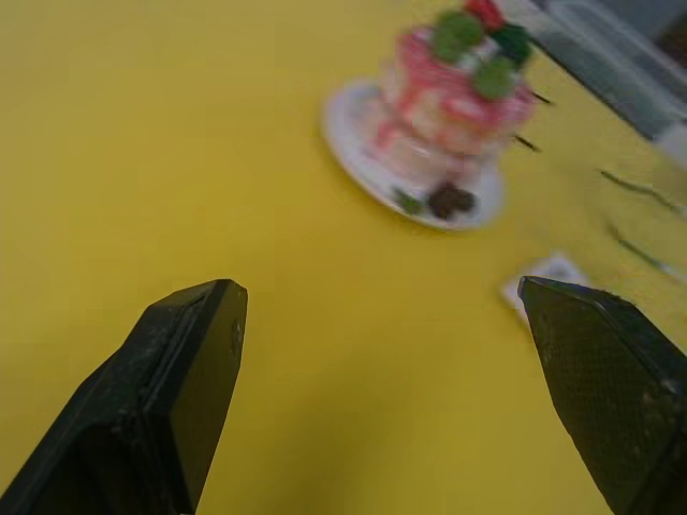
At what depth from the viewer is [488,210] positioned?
0.27 metres

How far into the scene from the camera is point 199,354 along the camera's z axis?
67mm

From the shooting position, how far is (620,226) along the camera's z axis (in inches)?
13.91

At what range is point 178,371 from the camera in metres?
0.06

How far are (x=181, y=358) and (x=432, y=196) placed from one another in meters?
0.21

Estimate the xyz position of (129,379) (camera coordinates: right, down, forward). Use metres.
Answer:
(-0.030, 0.018, 0.061)

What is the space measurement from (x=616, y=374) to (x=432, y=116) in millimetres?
185

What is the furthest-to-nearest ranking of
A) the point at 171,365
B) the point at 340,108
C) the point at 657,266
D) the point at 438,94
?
the point at 657,266, the point at 340,108, the point at 438,94, the point at 171,365

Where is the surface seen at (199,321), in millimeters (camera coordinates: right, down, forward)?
(-24, 11, 72)

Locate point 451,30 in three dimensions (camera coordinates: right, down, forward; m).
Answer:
(0.057, -0.115, 0.220)

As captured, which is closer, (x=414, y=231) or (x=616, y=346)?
(x=616, y=346)

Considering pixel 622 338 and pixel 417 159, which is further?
pixel 417 159

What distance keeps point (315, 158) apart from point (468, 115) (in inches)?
3.53

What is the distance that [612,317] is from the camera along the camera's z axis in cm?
7.1

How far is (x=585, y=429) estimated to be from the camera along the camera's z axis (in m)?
0.08

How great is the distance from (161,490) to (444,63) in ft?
0.74

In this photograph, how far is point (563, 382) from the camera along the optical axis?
8.5 cm

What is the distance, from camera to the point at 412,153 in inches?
9.65

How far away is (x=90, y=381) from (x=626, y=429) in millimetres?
81

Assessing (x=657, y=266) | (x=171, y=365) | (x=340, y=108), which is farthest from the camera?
(x=657, y=266)

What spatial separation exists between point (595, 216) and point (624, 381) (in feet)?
1.07

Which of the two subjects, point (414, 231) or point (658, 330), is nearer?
point (658, 330)

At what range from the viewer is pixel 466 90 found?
0.22 m
